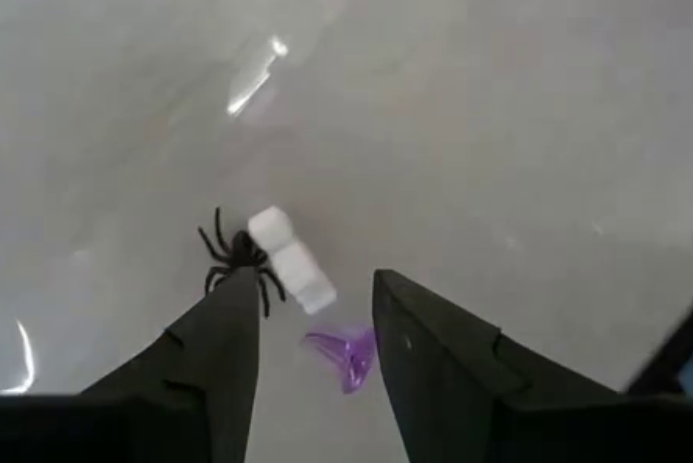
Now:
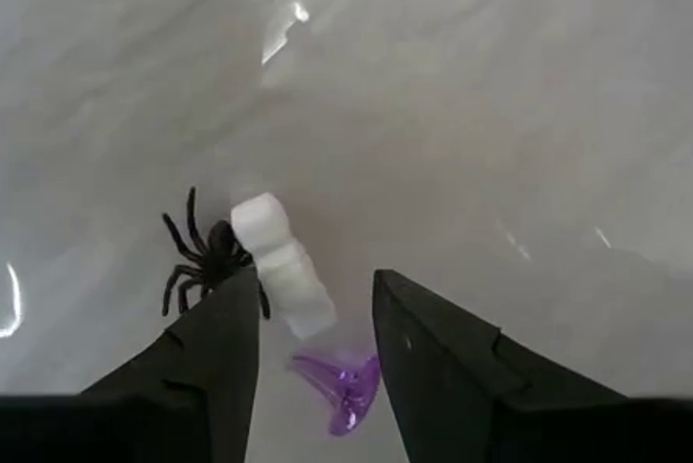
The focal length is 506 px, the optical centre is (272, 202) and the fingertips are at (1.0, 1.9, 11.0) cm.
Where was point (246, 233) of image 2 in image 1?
[261, 237]
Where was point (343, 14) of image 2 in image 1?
[311, 58]
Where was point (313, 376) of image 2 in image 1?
[324, 347]
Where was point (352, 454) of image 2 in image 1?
[360, 411]
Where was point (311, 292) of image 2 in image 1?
[315, 278]
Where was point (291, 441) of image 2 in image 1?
[309, 404]
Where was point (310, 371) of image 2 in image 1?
[321, 344]
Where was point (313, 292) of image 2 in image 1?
[317, 278]
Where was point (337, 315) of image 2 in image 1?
[337, 296]
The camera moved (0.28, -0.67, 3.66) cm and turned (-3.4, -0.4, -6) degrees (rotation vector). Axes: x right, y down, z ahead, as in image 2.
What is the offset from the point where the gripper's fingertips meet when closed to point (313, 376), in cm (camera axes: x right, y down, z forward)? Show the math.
Same point in image 1: (324, 347)
Lens distortion: small
Corrected for the turn = (324, 347) rotated by (3.4, 0.4, 6) degrees = (313, 320)
Disparity in y = 320 - 376 = -56 px
Pixels from centre = 320 - 202 = 118 px
Depth = (focal length * move down - pixels from centre * move ahead) / disparity = (506 * (-0.67) - 118 * 3.66) / (-56) = (-339.02 - 431.88) / (-56) = -770.9 / (-56) = 13.8 cm
Right of the camera = (x - centre x) * depth / focal length = (313 - 272) * 13.8 / 506 = 1.1 cm
Down from the camera = (y - centre y) * depth / focal length = (376 - 202) * 13.8 / 506 = 4.7 cm
Offset = (right, down, depth) - fingertips = (1.1, 4.7, 13.8) - (1.0, 1.9, 11.0) = (0.1, 2.8, 2.8) cm
If I closed now, would that point be between the fingertips? no
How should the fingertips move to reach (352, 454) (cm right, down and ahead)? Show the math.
Same point in image 1: (360, 411)
Lens distortion: small
Corrected for the turn = (360, 411) rotated by (3.4, 0.4, 6) degrees = (341, 385)
Disparity in y = 385 - 454 = -69 px
Pixels from centre = 385 - 202 = 183 px
Depth = (focal length * move down - pixels from centre * move ahead) / disparity = (506 * (-0.67) - 183 * 3.66) / (-69) = (-339.02 - 669.78) / (-69) = -1008.8 / (-69) = 14.6 cm
Right of the camera = (x - centre x) * depth / focal length = (352 - 272) * 14.6 / 506 = 2.3 cm
Down from the camera = (y - centre y) * depth / focal length = (454 - 202) * 14.6 / 506 = 7.3 cm
Offset = (right, down, depth) - fingertips = (2.3, 7.3, 14.6) - (1.0, 1.9, 11.0) = (1.3, 5.4, 3.6) cm
If I closed now, would that point be between the fingertips? no
